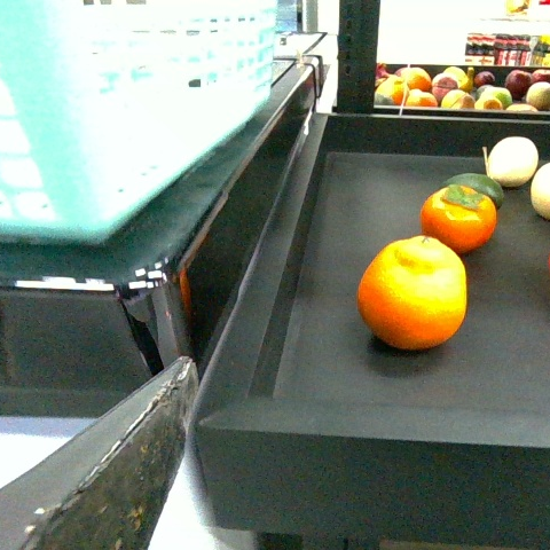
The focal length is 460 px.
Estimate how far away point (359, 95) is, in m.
1.221
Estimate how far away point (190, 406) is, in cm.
9.9
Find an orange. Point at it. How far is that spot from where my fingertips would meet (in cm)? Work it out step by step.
Where the fingertips would meet: pixel (376, 375), depth ≈ 10.2 cm
Orange: pixel (411, 291), depth ≈ 34.6 cm
Ahead = object depth - fingertip depth = 34.6 - 10.2 = 24.4 cm
Right of the fingertips ≈ 4.8 cm
Down from the fingertips ≈ -1.2 cm
Total distance = √(ahead² + right² + down²) = √(24.4² + 4.8² + (-1.2)²) = 24.9 cm
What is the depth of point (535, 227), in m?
0.620
